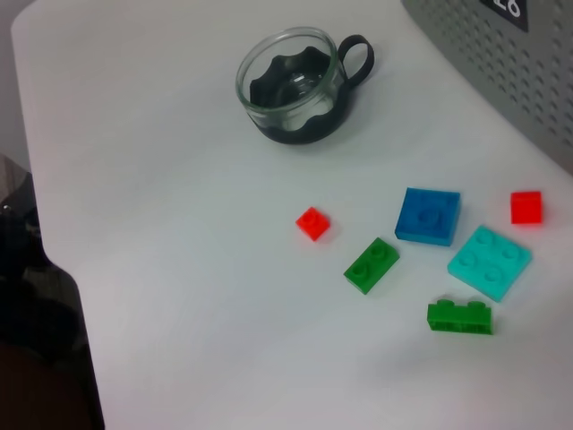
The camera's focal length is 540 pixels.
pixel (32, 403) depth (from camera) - 1.05 m
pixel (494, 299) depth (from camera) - 0.29 m
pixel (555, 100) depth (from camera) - 0.26 m
